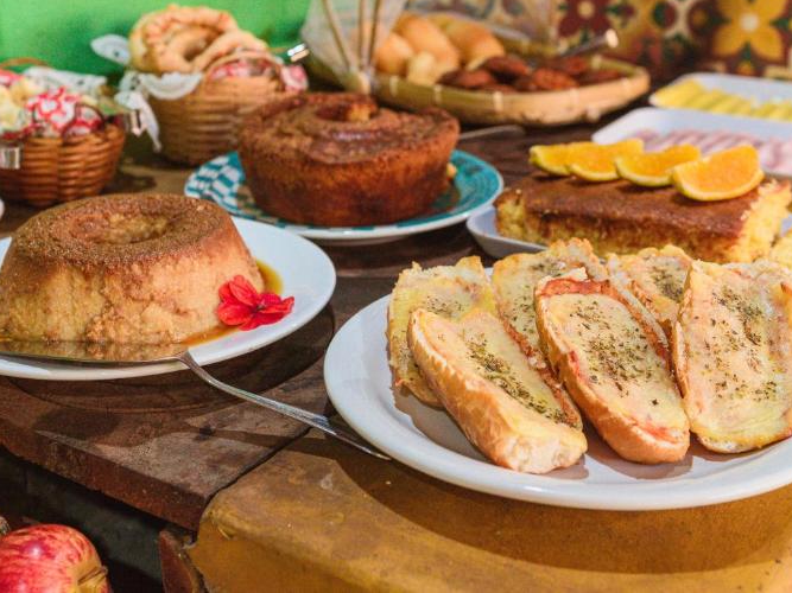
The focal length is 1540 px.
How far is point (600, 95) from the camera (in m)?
1.492
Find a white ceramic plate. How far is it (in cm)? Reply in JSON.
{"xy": [599, 464], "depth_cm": 83.7}
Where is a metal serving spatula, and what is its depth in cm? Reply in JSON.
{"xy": [158, 357], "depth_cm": 92.5}
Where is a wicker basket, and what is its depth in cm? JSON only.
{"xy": [523, 101], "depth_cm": 145.9}
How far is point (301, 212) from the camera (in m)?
1.200
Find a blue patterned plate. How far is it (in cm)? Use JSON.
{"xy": [441, 215], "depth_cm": 118.4}
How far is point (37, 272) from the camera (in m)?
0.968
